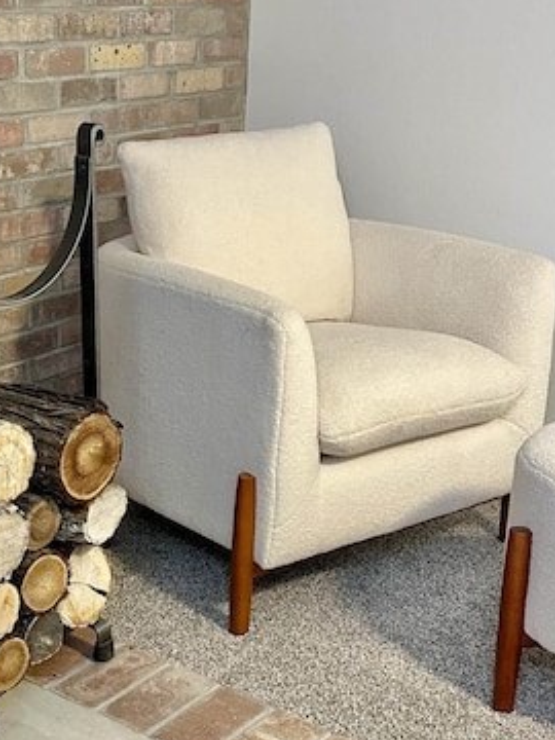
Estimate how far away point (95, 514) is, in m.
2.22
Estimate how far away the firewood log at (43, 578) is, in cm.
216.4
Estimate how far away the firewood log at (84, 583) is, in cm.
225.0
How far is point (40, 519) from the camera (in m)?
2.15
